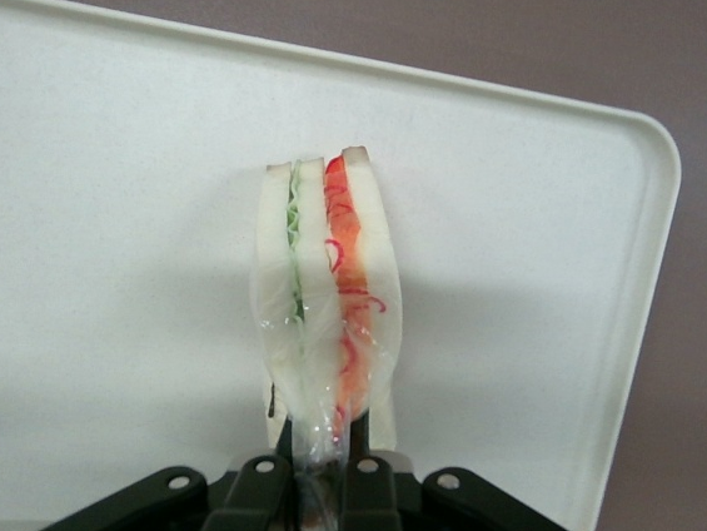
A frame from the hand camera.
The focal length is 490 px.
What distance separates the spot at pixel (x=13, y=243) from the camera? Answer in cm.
22.7 centimetres or so.

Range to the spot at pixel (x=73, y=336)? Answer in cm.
It's 23.6 centimetres away.

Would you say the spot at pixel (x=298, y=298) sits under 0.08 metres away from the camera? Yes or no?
no

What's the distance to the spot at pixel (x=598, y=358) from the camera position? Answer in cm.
27.2 centimetres or so.

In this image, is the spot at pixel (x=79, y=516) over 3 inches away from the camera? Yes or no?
yes

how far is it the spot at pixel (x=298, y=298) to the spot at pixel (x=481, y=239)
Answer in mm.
Best guess: 133 millimetres.

